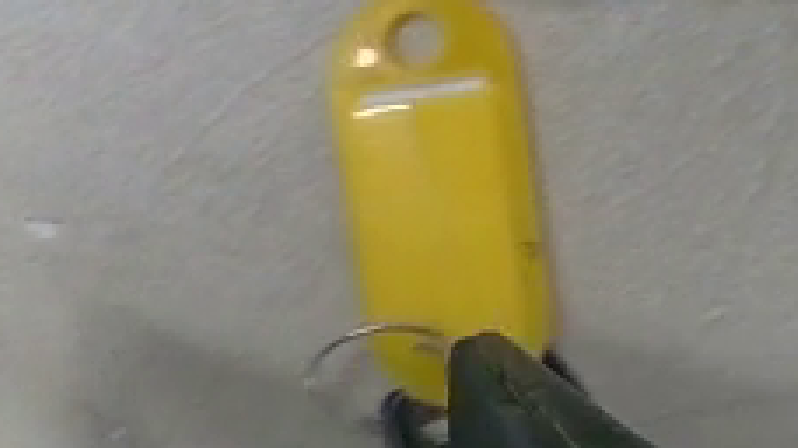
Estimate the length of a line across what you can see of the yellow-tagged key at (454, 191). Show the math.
Physical size ≈ 2.1 cm
Edge pixels: (349, 208), (532, 180)
Apparent size = √((532 − 349)² + (208 − 180)²) = 185 px
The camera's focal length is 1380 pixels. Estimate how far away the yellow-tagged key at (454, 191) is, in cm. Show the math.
Distance from the camera = focal length × physical size / apparent size = 1380 × 2.1 / 185 = 15.7 cm
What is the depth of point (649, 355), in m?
0.161
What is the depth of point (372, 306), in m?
0.166
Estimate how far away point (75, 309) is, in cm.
17.6
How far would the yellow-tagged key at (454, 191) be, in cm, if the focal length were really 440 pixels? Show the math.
Distance from the camera = focal length × physical size / apparent size = 440 × 2.1 / 185 = 5.0 cm
